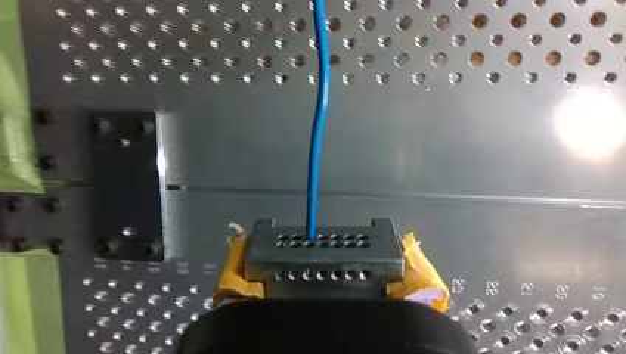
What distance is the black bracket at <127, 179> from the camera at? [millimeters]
290 mm

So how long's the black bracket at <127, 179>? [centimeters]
9.7 cm

